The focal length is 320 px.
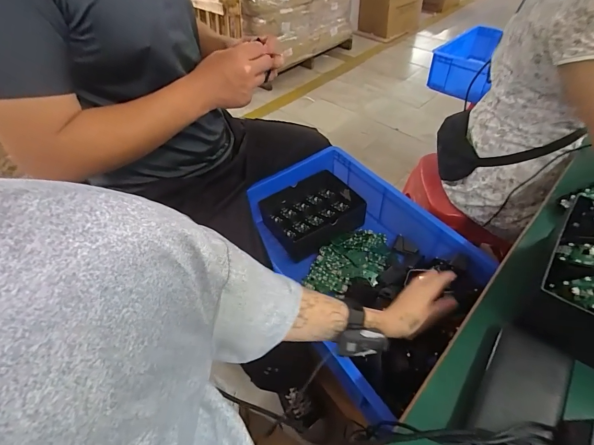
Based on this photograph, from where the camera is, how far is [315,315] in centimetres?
43.6

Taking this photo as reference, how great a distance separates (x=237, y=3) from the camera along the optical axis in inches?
76.53

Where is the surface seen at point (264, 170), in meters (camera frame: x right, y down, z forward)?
(-0.086, -0.142, 0.880)

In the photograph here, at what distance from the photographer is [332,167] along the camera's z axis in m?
0.949

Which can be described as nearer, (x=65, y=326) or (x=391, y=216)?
(x=65, y=326)

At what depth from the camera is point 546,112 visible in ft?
1.979

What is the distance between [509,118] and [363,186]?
37.5 cm

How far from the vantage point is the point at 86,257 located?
16.2 cm

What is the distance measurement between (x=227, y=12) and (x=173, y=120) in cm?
193.9

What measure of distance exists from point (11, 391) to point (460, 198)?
88.5 centimetres

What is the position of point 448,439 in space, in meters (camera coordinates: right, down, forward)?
(0.139, 0.198, 0.291)

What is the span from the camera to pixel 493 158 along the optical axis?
27.92 inches

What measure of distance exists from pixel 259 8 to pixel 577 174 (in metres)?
2.094

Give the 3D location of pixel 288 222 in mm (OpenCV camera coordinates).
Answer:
(-21, -2, 918)

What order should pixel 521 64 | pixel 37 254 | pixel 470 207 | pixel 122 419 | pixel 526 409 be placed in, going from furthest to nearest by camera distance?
pixel 470 207
pixel 521 64
pixel 526 409
pixel 122 419
pixel 37 254

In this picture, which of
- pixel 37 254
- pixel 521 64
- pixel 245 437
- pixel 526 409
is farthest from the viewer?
pixel 521 64

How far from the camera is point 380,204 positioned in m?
0.890

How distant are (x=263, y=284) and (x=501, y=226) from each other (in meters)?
0.685

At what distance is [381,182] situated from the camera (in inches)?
33.49

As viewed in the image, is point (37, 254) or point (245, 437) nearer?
point (37, 254)

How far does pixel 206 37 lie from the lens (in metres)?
0.705

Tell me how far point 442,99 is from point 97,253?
7.698ft

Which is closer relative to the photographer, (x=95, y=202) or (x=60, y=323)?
(x=60, y=323)
